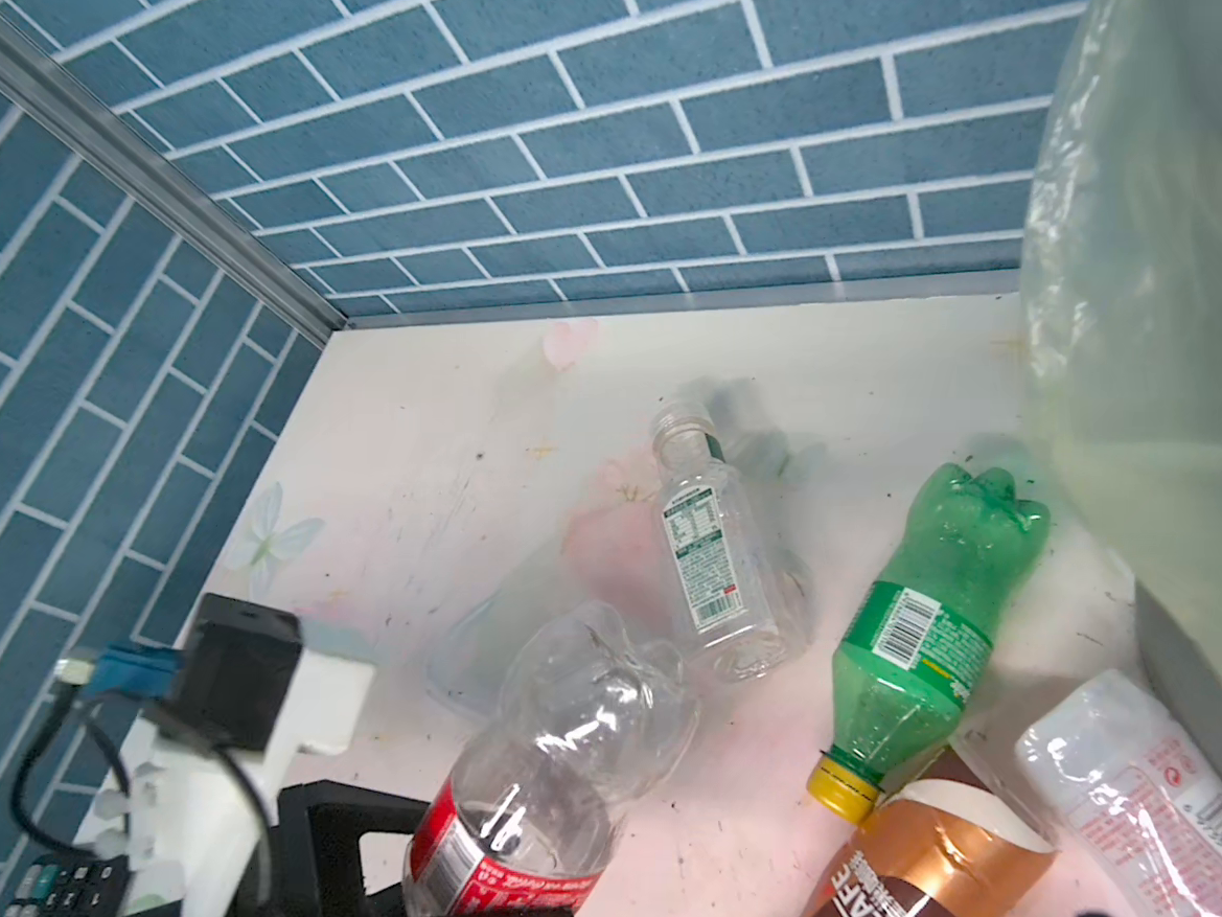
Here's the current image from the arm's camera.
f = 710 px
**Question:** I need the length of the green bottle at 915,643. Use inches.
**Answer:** 6.3 inches.

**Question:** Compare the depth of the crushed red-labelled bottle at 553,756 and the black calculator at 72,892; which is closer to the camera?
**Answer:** The crushed red-labelled bottle.

